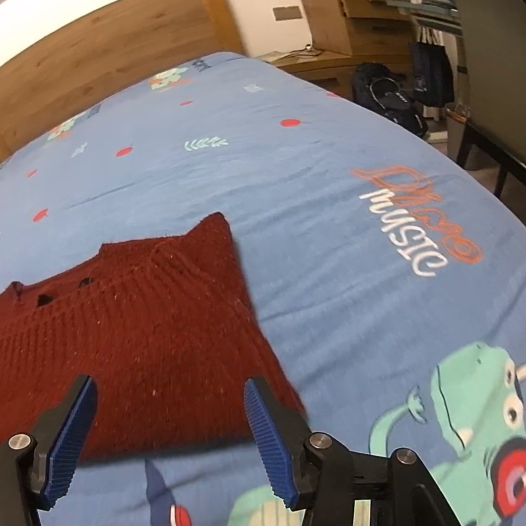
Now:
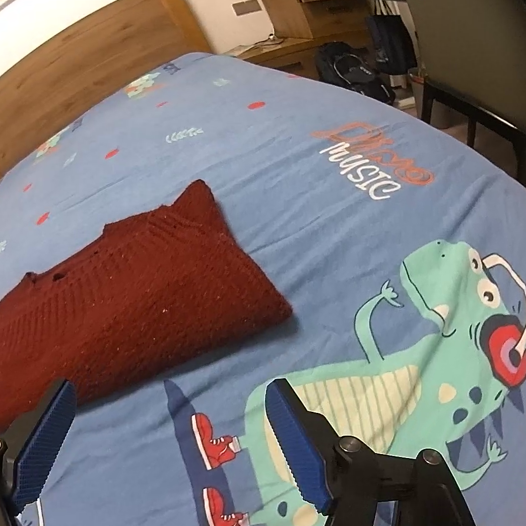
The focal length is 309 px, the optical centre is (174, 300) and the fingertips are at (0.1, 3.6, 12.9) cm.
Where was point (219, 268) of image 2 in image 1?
[227, 351]
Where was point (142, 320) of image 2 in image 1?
[127, 397]
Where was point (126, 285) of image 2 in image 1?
[114, 340]
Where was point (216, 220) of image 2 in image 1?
[231, 273]
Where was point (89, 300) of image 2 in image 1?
[71, 347]
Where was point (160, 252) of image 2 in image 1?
[160, 304]
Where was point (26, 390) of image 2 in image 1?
out of view
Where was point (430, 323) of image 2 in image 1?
[450, 447]
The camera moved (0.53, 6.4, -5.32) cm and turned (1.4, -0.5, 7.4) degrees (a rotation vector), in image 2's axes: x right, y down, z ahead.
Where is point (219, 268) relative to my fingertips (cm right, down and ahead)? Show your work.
Match in image 1: (227, 351)
Lens distortion: small
Corrected for the turn = (227, 351) rotated by (-1.4, 0.5, -7.4) degrees = (237, 351)
Parallax in y = 351 − 268 = 83 px
Pixels from centre = 351 − 300 = 51 px
Depth = (focal length × move down − pixels from centre × move ahead) ÷ parallax = (309 × 6.4 − 51 × (-5.32)) ÷ 83 = (1977.6 − (-271.32)) ÷ 83 = 2248.92 ÷ 83 = 27.1 cm
Right of the camera = (x − centre x) × depth ÷ focal length = (219 − 174) × 27.1 ÷ 309 = 3.9 cm
Down from the camera = (y − centre y) × depth ÷ focal length = (268 − 300) × 27.1 ÷ 309 = -2.8 cm
Offset = (right, down, depth) − fingertips = (3.9, -2.8, 27.1) − (0.1, 3.6, 12.9) = (3.8, -6.4, 14.2) cm
Between the fingers? no
